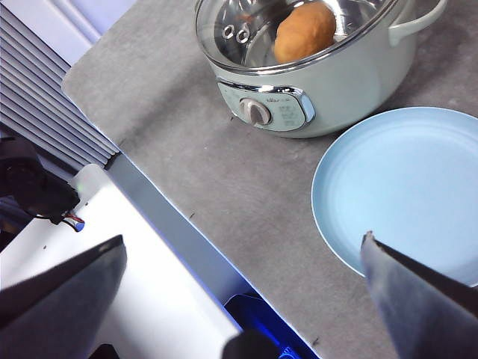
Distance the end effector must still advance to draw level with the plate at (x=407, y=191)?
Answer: about 21.2 cm
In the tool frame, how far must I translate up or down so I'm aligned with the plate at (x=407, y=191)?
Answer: down 6.9 cm
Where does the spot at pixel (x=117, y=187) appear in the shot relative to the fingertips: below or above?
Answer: above
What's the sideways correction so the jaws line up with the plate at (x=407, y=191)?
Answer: right 17.2 cm
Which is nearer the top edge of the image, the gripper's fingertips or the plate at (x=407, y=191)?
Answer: the plate at (x=407, y=191)
